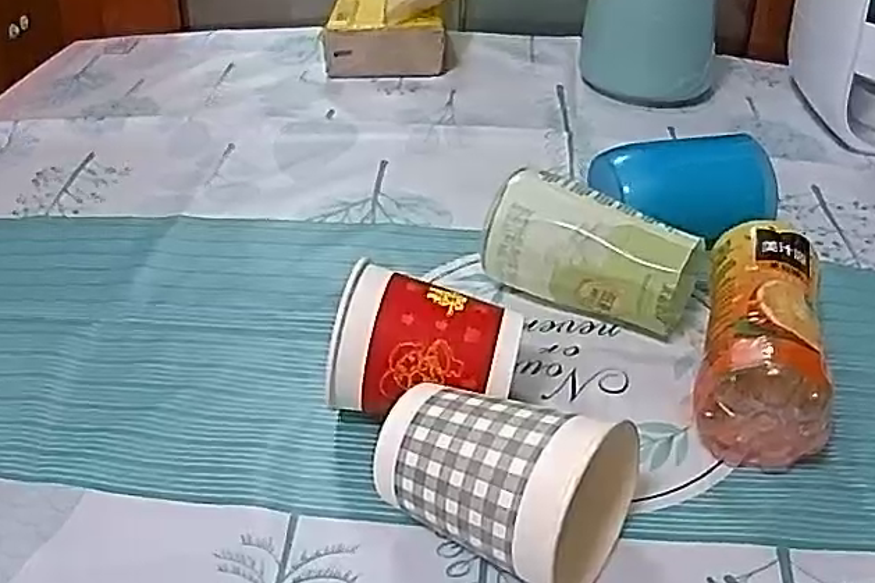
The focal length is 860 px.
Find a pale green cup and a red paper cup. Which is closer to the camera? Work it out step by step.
Pale green cup: pixel (597, 270), depth: about 42.1 cm
Red paper cup: pixel (422, 340), depth: about 35.6 cm
Comparison: 35.6 < 42.1
Closer: red paper cup
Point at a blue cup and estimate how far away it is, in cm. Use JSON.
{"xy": [687, 180], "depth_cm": 47.8}
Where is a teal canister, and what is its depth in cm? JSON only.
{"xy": [650, 16], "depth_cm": 61.6}
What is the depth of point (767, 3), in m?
0.769
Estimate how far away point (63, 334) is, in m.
0.429
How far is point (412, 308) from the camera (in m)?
0.359
